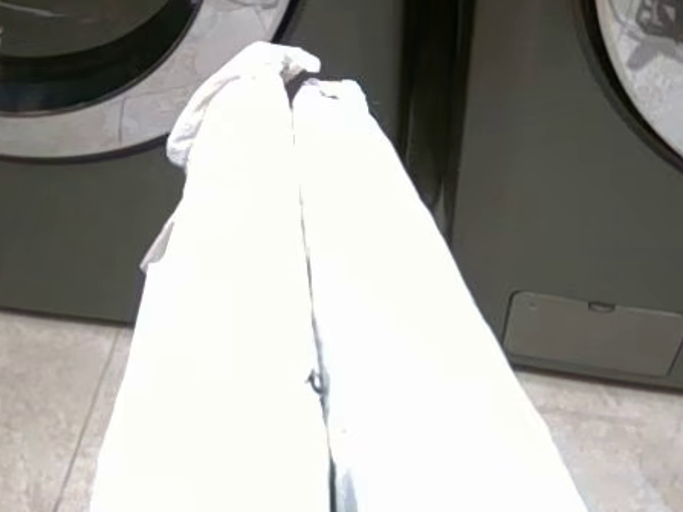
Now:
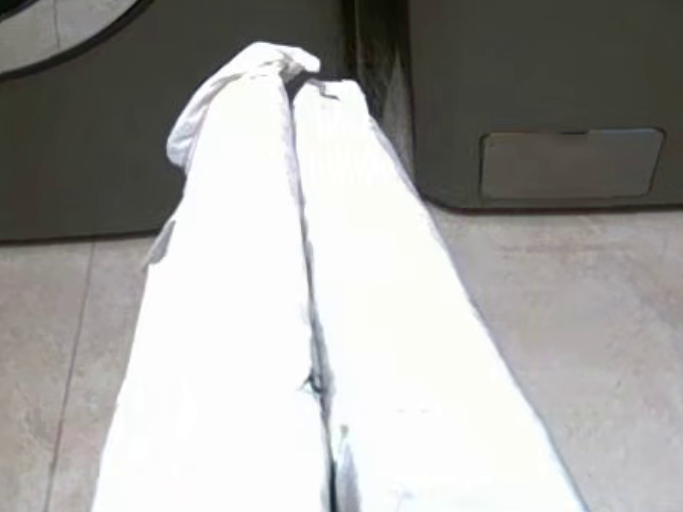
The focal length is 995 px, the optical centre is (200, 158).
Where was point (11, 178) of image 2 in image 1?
[53, 253]
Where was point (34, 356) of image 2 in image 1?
[43, 429]
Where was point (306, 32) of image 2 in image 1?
hidden
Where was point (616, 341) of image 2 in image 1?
out of view
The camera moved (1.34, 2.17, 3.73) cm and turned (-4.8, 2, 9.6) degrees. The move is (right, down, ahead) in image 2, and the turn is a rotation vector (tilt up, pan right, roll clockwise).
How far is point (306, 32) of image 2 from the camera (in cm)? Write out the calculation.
Same point in image 1: hidden, so can't triangulate
Estimated depth ≈ 86.0 cm
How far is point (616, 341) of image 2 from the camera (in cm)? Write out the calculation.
Same point in image 1: out of view, so can't triangulate
Estimated depth ≈ 96.1 cm
